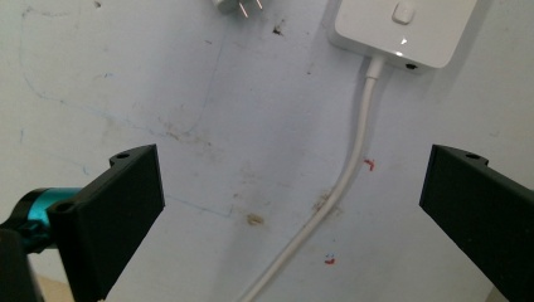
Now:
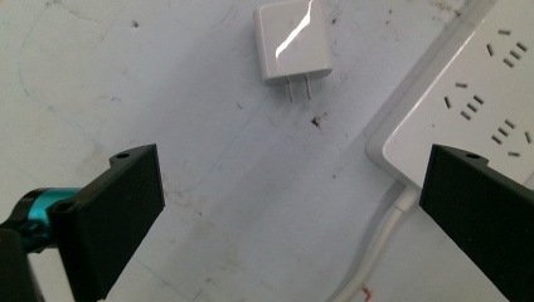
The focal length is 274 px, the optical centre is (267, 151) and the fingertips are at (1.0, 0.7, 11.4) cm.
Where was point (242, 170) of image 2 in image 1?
[230, 96]
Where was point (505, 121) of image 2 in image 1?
out of view
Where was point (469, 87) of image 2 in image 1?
out of view
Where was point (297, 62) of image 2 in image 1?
out of view
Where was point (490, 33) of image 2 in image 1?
out of view
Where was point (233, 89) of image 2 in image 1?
[198, 29]
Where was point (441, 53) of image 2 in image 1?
out of view
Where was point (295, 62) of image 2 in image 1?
out of view
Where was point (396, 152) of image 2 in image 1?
[349, 25]
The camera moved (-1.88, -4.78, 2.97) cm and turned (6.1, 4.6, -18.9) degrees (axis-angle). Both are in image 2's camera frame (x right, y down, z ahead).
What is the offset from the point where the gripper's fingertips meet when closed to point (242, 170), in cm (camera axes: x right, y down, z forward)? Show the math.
Match in image 1: (230, 96)
Lens distortion: small
With the camera's turn undone = (230, 96) rotated by (-6.1, -4.6, 18.9) degrees = (224, 112)
Parallax in y = 112 - 170 = -58 px
Pixels from centre = 112 - 151 = -39 px
Depth = (focal length * move down - pixels from centre * move ahead) / parallax = (274 * (-4.78) - (-39) * 2.97) / (-58) = (-1309.72 - (-115.83)) / (-58) = -1193.89 / (-58) = 20.6 cm
Right of the camera = (x - centre x) * depth / focal length = (242 - 267) * 20.6 / 274 = -1.9 cm
Down from the camera = (y - centre y) * depth / focal length = (170 - 151) * 20.6 / 274 = 1.4 cm
Offset = (right, down, depth) - fingertips = (-1.9, 1.4, 20.6) - (1.0, 0.7, 11.4) = (-2.9, 0.7, 9.2) cm
Between the fingers? no
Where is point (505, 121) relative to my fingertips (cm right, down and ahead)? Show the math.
Match in image 1: out of view, so can't triangulate
Depth ≈ 17.3 cm
Right of the camera ≈ 15.2 cm
Down from the camera ≈ -1.9 cm
Offset = (right, down, depth) - fingertips = (15.2, -1.9, 17.3) - (1.0, 0.7, 11.4) = (14.2, -2.6, 5.9) cm
Between the fingers? no
